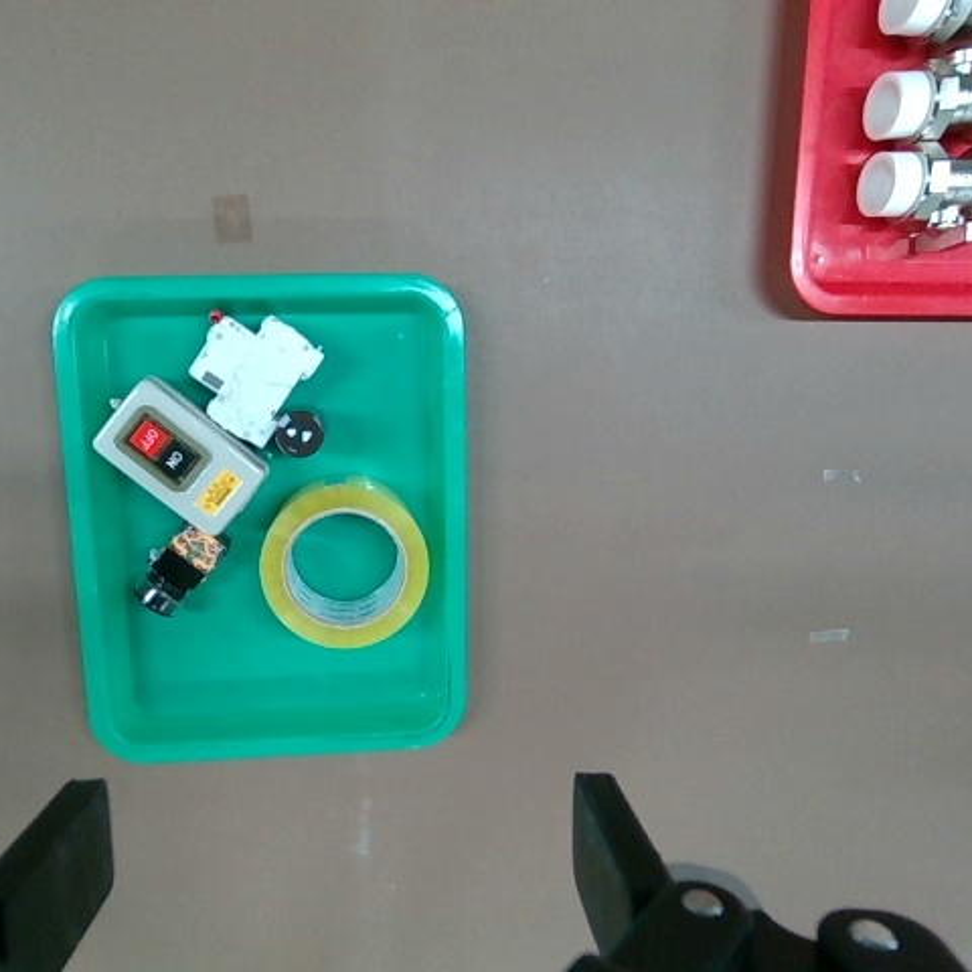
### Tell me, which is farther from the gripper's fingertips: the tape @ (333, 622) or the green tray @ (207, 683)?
green tray

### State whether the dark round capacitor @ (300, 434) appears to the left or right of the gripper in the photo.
left

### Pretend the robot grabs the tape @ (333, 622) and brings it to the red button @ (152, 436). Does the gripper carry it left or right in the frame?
left

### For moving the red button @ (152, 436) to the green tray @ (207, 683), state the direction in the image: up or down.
down

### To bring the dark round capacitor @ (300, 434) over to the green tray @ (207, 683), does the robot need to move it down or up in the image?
down

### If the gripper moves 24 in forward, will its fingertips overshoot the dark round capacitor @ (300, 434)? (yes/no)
yes

